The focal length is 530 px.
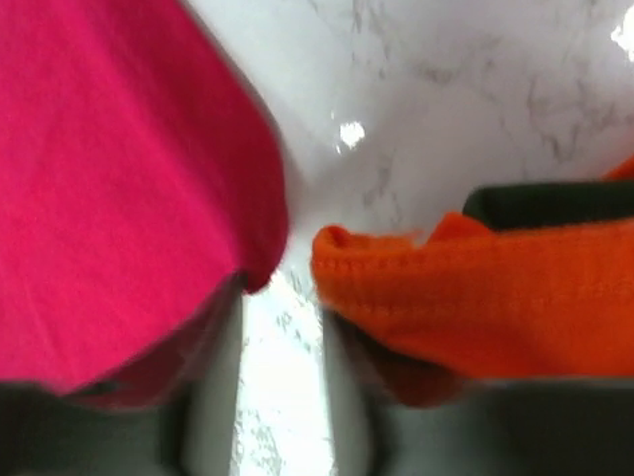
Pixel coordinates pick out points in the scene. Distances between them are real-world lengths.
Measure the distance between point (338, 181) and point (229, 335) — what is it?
6.3 centimetres

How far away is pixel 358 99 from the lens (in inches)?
5.45

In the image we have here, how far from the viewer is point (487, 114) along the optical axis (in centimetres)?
12.9

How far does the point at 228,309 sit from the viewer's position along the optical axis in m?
0.11

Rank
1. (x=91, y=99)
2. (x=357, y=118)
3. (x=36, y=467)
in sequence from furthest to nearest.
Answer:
1. (x=91, y=99)
2. (x=357, y=118)
3. (x=36, y=467)

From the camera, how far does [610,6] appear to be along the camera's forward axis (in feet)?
0.36

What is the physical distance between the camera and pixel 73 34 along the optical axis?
16.0cm

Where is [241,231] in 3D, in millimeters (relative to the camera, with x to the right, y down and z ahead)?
(-24, -2, 170)

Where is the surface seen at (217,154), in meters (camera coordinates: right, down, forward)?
(-0.031, -0.026, 0.160)

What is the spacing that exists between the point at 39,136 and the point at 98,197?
0.03 metres

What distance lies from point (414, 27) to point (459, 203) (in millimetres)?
47

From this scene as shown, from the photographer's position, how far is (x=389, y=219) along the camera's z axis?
0.15 metres

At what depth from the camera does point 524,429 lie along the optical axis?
0.109 ft

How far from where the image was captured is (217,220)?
172 mm

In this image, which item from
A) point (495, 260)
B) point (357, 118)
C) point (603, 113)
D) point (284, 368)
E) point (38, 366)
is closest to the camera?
point (495, 260)

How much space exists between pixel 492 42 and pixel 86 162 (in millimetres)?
140

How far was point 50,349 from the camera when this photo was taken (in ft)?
0.81

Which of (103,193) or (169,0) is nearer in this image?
(169,0)

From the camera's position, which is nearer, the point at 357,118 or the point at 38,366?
the point at 357,118

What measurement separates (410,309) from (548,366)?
2.9cm

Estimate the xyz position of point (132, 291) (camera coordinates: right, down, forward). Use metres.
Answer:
(-0.074, 0.021, 0.206)

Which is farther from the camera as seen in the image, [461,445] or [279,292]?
[279,292]

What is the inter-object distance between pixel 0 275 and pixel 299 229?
6.28 inches
